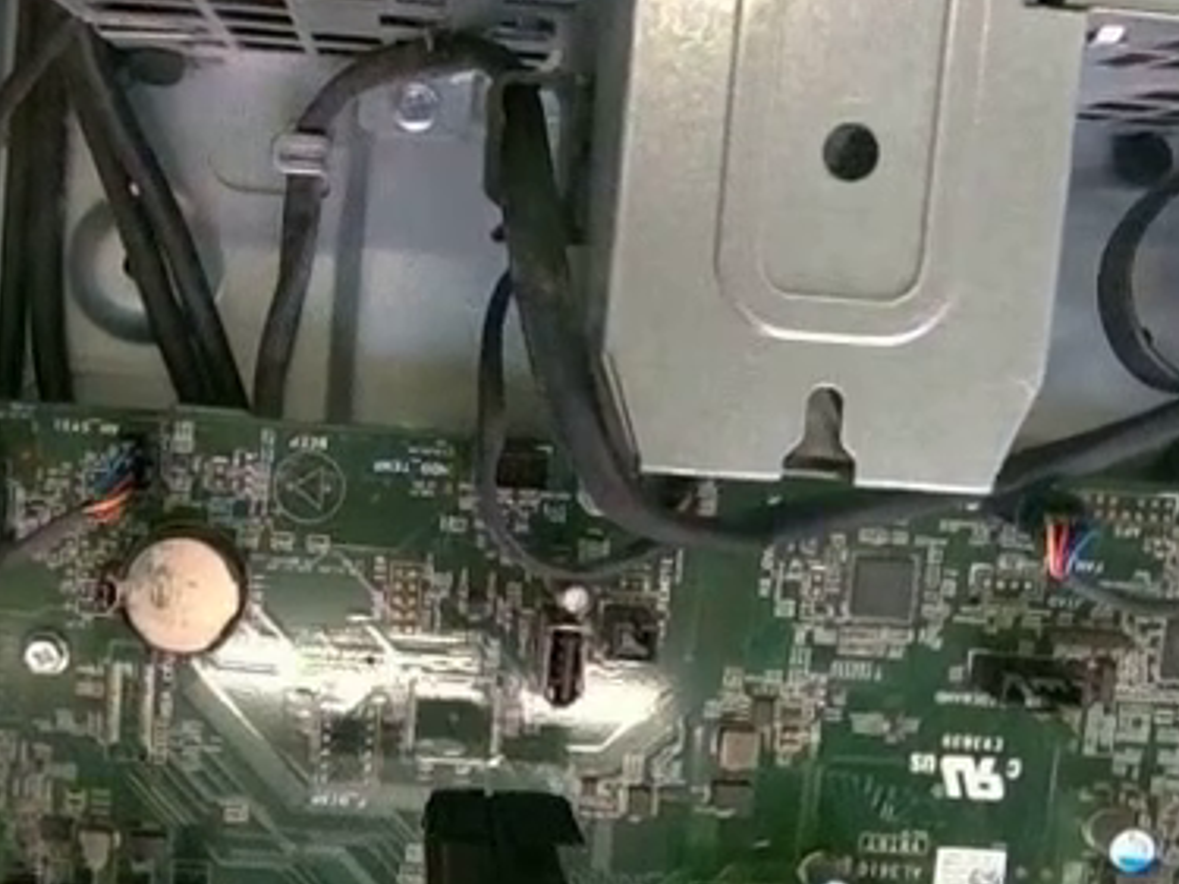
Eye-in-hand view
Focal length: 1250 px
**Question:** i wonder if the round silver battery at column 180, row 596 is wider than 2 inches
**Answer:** nope

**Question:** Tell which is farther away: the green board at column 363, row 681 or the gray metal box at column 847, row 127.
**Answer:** The green board, it's more distant.

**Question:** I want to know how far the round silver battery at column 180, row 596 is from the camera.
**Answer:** Depth: 8.4 inches.

